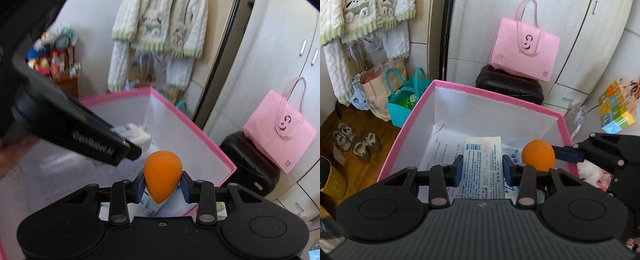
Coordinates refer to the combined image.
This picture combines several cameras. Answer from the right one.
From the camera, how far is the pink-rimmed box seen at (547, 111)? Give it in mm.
209 millimetres
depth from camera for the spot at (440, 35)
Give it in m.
0.890 metres
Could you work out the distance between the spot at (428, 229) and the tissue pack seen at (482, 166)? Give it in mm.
87 millimetres
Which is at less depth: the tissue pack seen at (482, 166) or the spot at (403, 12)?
the tissue pack seen at (482, 166)
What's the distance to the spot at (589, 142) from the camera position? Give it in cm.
13.3 centimetres
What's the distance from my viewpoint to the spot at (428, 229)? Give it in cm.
4.3 centimetres
